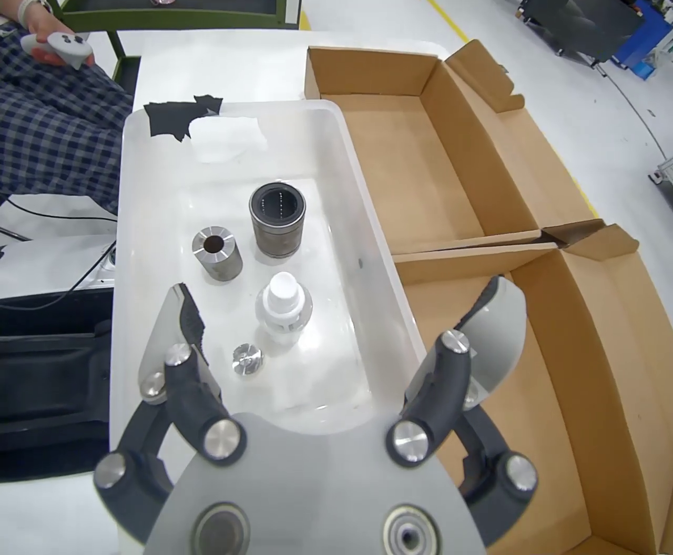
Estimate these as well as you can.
the dark linear bearing near <277, 221> distance from lens	223 millimeters
nearer to lens (the small silver knob near <247, 359> / the spot at <109, 232>)	the small silver knob near <247, 359>
farther of the spot at <75, 434> and the spot at <437, 23>	the spot at <437, 23>
